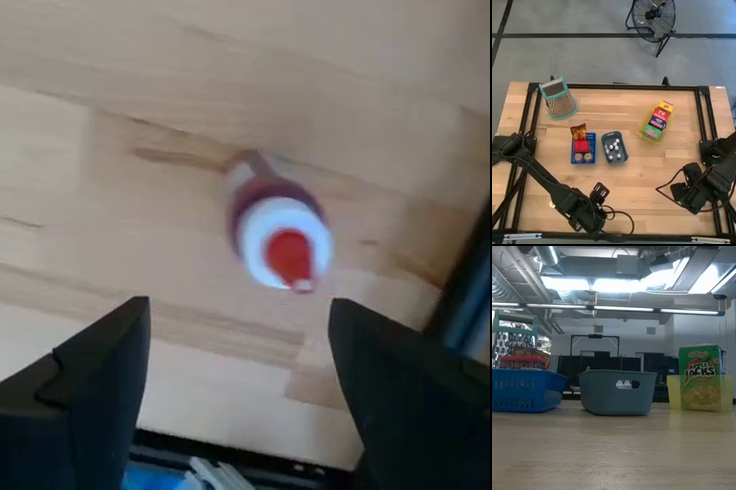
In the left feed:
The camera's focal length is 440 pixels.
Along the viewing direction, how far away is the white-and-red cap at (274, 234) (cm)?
13.8 centimetres
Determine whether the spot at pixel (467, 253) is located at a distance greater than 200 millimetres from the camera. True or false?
true
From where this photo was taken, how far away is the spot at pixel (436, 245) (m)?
0.252 metres
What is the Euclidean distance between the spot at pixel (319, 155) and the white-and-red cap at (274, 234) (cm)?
10.4 centimetres
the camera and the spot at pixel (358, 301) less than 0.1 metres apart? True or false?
false
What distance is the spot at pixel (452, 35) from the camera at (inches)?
8.4 inches
